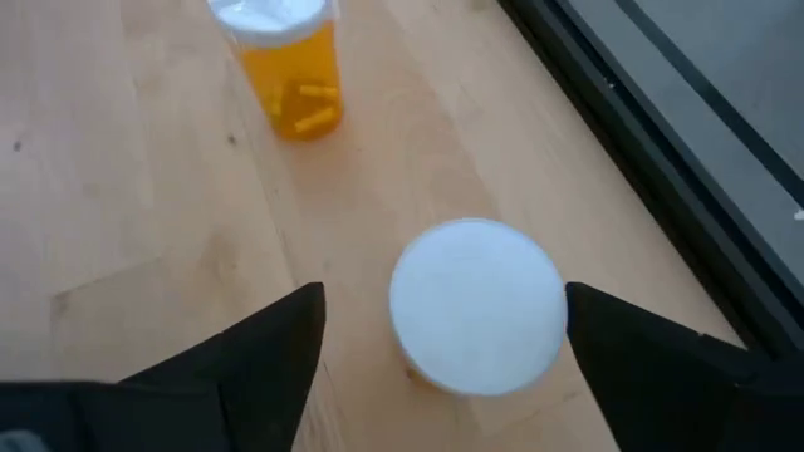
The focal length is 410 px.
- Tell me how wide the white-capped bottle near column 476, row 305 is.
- approx. 4.3 centimetres
